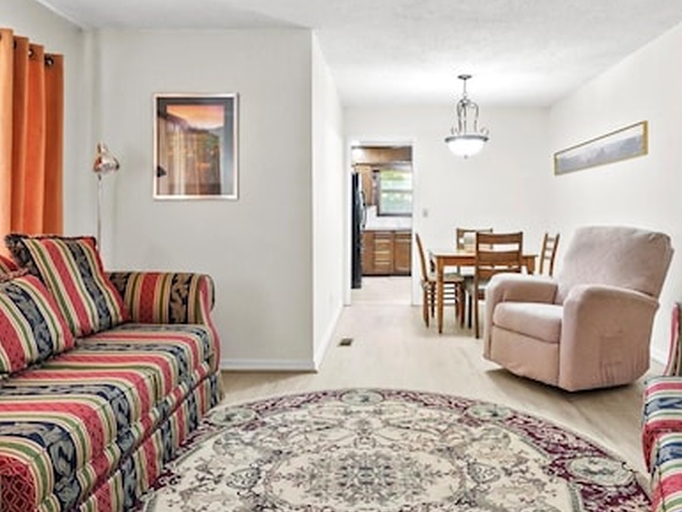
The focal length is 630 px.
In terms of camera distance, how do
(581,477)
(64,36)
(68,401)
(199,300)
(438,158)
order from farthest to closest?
(438,158), (64,36), (199,300), (581,477), (68,401)

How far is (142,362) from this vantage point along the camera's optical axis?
2617mm

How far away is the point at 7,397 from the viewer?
83.8 inches

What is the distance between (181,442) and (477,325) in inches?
123

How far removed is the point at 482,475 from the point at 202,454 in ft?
3.89

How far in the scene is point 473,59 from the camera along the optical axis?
488 cm

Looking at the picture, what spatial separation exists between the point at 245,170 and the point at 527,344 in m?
2.14

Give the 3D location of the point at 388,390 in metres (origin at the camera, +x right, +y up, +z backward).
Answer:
(0.29, -0.78, -3.77)

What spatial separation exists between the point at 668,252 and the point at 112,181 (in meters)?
3.58

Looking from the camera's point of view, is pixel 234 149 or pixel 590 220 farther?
pixel 590 220

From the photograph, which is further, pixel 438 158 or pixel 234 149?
pixel 438 158

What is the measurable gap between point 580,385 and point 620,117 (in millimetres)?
2484

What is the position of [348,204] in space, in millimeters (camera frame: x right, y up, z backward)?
(90, 599, -7278)

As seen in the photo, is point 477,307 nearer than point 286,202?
No

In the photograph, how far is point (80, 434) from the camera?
1963 millimetres

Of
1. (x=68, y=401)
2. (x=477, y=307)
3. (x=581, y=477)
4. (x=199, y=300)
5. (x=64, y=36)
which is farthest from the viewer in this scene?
(x=477, y=307)

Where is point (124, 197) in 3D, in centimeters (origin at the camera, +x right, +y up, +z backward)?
(-145, 40, -435)

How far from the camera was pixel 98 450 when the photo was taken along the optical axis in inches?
81.6

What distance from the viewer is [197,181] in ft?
14.1

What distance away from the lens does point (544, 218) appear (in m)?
7.08

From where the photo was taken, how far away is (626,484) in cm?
241

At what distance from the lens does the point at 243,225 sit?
14.1ft

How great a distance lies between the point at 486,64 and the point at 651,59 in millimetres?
1256
